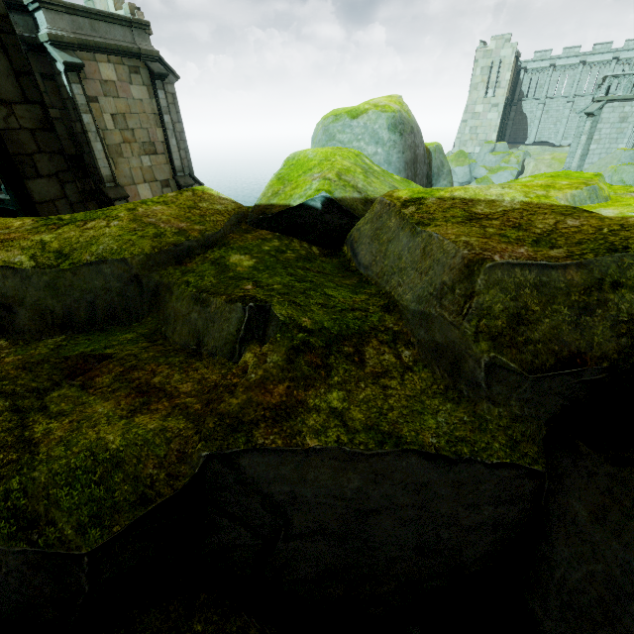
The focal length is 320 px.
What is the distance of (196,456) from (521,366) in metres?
1.56

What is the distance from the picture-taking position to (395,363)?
71.5 inches

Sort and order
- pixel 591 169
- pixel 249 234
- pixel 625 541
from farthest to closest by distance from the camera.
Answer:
pixel 591 169
pixel 249 234
pixel 625 541

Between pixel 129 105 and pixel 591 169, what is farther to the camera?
pixel 591 169

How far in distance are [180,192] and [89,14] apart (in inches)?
588

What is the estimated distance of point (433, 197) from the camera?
240 centimetres

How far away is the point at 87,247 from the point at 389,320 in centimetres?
254

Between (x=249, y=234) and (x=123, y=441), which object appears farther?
(x=249, y=234)

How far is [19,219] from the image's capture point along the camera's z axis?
121 inches

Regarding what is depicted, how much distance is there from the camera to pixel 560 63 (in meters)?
47.4

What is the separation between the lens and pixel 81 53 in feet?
40.3

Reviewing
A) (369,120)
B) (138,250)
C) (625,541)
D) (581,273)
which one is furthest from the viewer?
(369,120)

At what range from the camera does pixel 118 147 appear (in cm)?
1412

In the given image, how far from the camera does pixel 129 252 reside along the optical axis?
264 cm

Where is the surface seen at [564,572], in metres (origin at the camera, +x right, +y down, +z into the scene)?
(1.17, 1.21, 1.51)

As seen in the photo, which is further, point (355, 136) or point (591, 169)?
point (591, 169)

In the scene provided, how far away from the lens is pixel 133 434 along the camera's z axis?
148 centimetres

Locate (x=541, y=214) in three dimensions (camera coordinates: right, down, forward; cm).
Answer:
(136, -62, 192)

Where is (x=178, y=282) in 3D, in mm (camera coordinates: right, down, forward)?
(-1137, -281, 2607)

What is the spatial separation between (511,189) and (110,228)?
3316 mm

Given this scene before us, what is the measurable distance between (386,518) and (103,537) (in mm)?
1272

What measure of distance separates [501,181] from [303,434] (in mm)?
51019

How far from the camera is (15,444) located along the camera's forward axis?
147 centimetres
